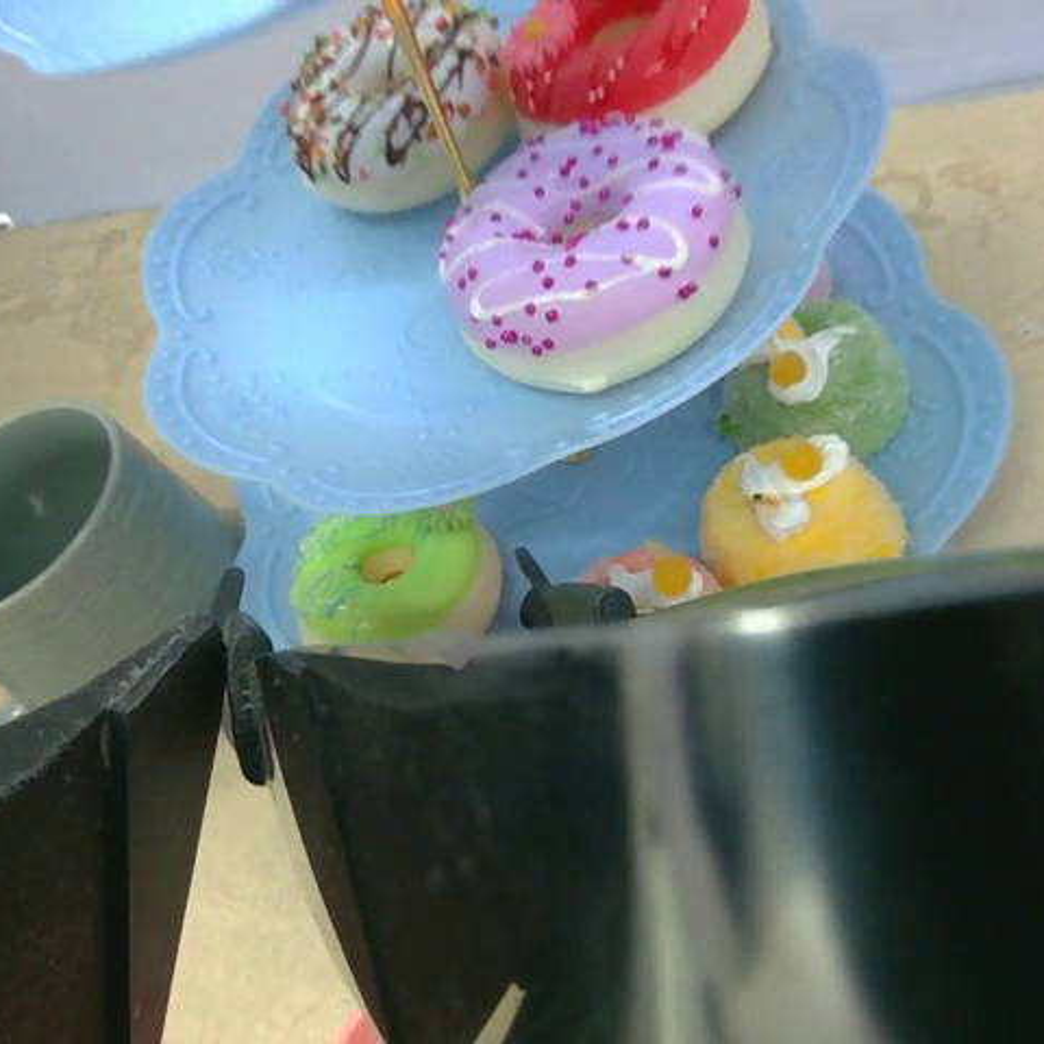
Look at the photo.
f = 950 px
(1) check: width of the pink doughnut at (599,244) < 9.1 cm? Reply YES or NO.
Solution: YES
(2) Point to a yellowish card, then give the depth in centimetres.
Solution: There isn't a yellowish card in this view.
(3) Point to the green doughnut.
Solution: (392,573)
